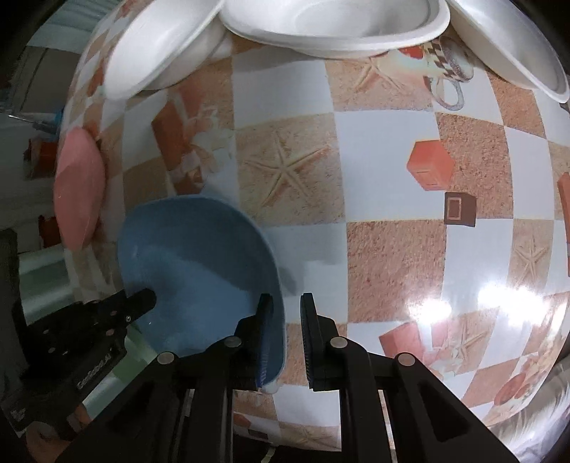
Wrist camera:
Say whether the point at 172,103 is located less than 240 millimetres from the camera that shot this. (yes/no)
yes
Which of the point at 307,399 and the point at 446,261 is at the greater distance from the camera? Tell me briefly.
The point at 307,399 is the more distant one.
depth from camera for the point at 403,317
Tell me briefly.
About 107 millimetres.
farther from camera: the point at 232,278 or the point at 377,268? Tell me briefly.
The point at 232,278, it's more distant.
Depth estimate for the point at 225,263, please. Tell me briefly.
Somewhere near 127 millimetres.
Estimate the real-world distance between the point at 446,261 and the point at 377,268. Tell me briefly.
That's roughly 41 millimetres.
